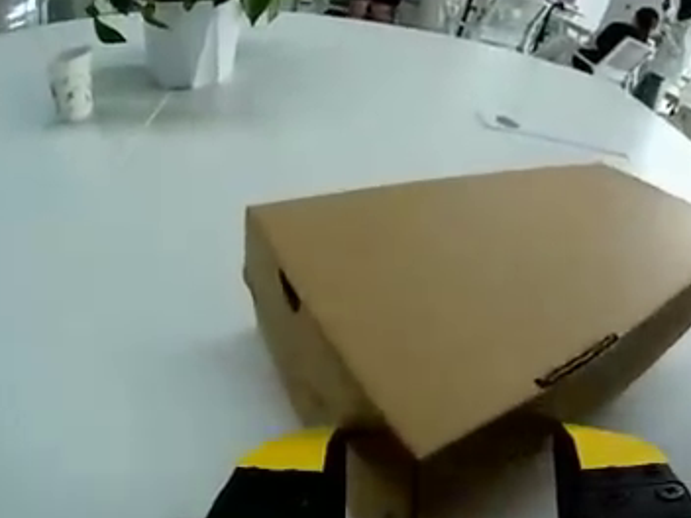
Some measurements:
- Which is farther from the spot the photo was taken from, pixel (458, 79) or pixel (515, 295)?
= pixel (458, 79)
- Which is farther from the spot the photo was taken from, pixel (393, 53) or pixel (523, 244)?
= pixel (393, 53)
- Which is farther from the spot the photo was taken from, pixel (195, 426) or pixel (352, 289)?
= pixel (195, 426)
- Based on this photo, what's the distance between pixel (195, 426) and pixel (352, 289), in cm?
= 14.4
